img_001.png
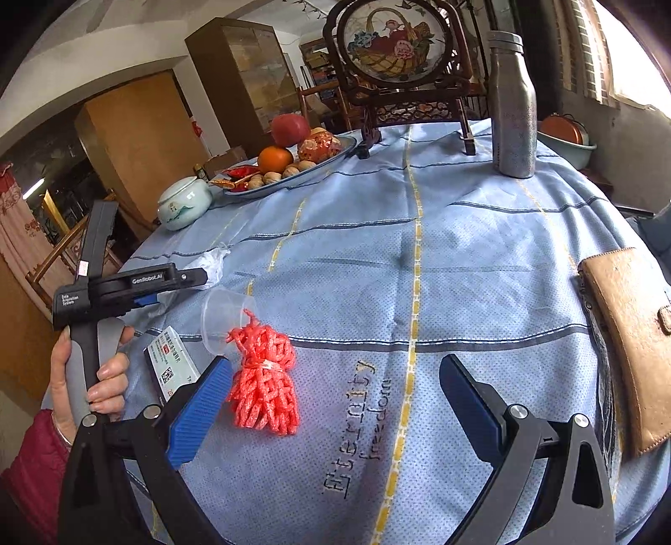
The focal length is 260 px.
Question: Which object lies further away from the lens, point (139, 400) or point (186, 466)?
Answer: Point (139, 400) lies farther out.

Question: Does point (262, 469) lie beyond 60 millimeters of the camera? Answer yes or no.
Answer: yes

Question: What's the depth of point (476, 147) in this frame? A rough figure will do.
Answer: Roughly 381 millimeters from the viewpoint.

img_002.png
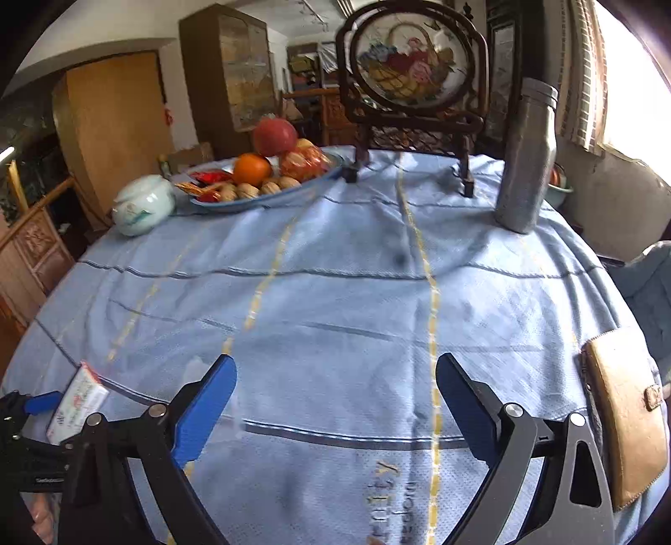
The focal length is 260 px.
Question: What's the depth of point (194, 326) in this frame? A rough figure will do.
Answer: Close to 208 millimeters.

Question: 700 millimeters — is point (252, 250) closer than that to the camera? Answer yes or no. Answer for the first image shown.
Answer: yes

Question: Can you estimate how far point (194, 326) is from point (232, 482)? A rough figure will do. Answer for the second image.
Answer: Around 142 millimeters.

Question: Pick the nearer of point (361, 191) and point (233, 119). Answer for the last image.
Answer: Point (361, 191) is closer.

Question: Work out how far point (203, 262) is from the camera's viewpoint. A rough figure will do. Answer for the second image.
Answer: It's 283 millimeters away.

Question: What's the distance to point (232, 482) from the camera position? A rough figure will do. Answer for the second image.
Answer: Point (232, 482) sits about 114 millimeters away.

